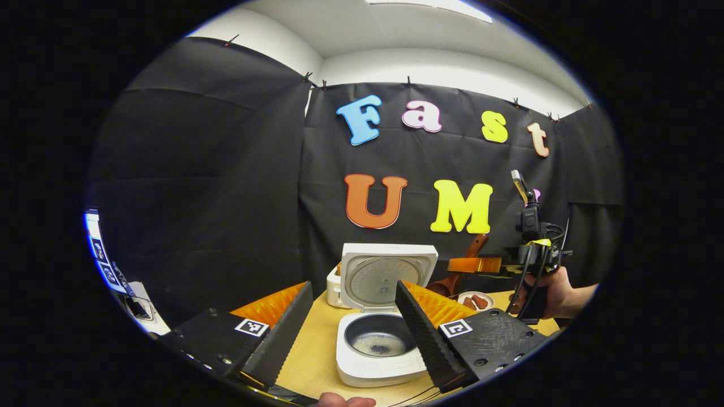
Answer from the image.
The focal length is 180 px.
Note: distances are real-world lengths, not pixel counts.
The direct distance between the point at (489, 305) and the point at (345, 130) works out to 122.0 cm.
The direct distance between the white holder located at (335, 286) and the point at (393, 118) works out to 97.9 cm.
The direct distance between the point at (417, 208) and the point at (331, 285) works out to 58.0 cm.
The direct distance between the point at (357, 120) and the point at (238, 109) works out to 63.3 cm.
Of the point at (331, 285) and the point at (393, 118), the one farther from the camera is the point at (393, 118).
In this image, the depth of the point at (357, 120) is roughly 91.3 cm.
Of the point at (345, 130) and the point at (489, 305), the one sitting further away is the point at (345, 130).
Checking the white holder located at (335, 286) against the point at (417, 208), the one with less depth is the white holder located at (335, 286).
